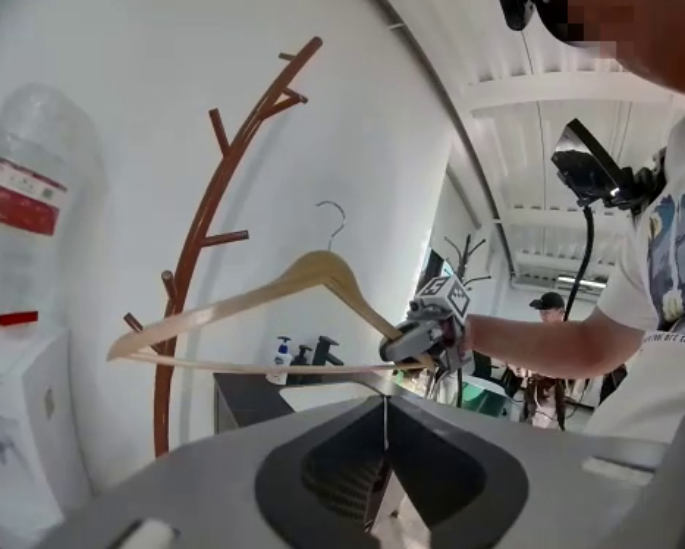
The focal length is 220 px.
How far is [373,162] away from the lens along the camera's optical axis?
1016 millimetres

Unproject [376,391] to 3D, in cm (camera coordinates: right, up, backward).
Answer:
(14.0, -53.1, -91.8)

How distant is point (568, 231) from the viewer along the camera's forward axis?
2148mm

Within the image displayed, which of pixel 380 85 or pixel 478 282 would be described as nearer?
pixel 380 85

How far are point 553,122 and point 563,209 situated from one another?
1.391 m

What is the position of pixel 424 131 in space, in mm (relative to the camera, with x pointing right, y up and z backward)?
(500, 952, -1258)

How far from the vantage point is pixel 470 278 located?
2497 millimetres

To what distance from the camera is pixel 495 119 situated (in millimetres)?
1411

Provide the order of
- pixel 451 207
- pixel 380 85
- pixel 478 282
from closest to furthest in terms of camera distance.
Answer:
pixel 380 85
pixel 451 207
pixel 478 282

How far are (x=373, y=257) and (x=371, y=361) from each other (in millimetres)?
586

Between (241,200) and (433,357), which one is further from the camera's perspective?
(241,200)

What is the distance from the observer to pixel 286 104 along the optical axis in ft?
1.293

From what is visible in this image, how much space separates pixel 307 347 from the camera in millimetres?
836

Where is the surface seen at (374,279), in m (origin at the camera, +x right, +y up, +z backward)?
(0.163, -0.025, -1.118)

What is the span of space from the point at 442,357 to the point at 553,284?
517.9 centimetres

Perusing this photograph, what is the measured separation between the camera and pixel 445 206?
198.7 cm

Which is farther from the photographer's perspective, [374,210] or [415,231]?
[415,231]

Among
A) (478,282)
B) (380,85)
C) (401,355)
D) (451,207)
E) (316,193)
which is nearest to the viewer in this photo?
(401,355)

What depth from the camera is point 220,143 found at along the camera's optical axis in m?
0.381

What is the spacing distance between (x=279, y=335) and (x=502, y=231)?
348.3 centimetres

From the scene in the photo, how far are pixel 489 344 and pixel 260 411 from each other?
1.954 feet

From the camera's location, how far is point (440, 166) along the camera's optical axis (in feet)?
4.709

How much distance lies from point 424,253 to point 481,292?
81.98 inches
